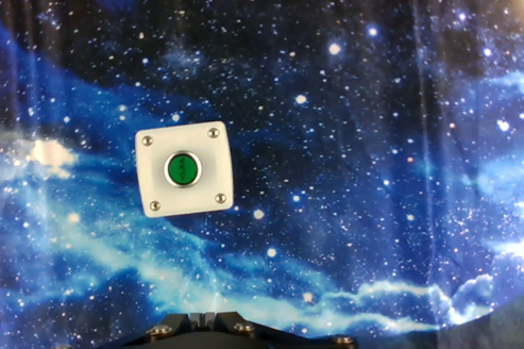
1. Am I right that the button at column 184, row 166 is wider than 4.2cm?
no
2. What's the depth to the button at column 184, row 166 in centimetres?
36.5cm
